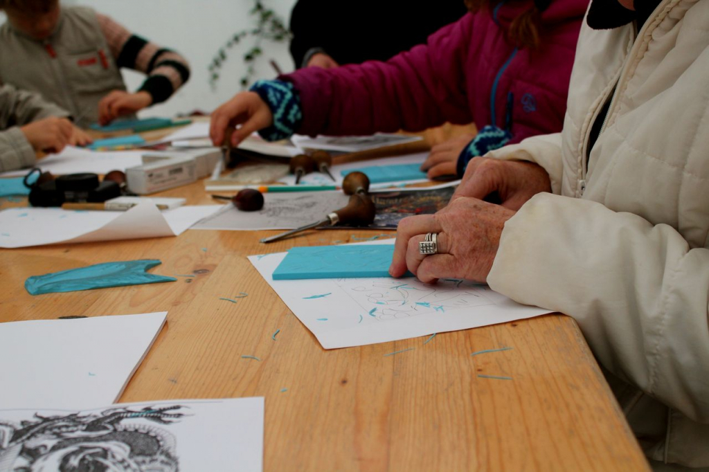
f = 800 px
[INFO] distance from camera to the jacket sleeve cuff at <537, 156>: 86 centimeters
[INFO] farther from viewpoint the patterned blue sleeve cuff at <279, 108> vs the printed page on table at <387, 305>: the patterned blue sleeve cuff
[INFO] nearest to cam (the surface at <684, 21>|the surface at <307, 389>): the surface at <307, 389>
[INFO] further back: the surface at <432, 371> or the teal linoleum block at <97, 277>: the teal linoleum block at <97, 277>
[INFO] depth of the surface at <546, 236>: 64 centimeters
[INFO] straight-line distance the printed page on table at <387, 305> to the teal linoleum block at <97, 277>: 28 centimeters
